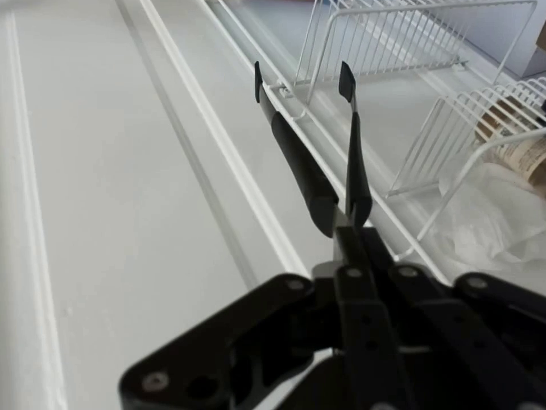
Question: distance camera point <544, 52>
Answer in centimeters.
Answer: 112.0 centimeters

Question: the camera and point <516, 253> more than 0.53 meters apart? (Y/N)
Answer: N

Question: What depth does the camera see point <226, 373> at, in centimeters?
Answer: 8.9 centimeters

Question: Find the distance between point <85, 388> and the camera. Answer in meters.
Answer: 0.254 meters

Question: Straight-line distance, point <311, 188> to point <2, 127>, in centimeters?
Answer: 34.1 centimeters

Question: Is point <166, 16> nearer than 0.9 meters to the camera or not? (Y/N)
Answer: Y

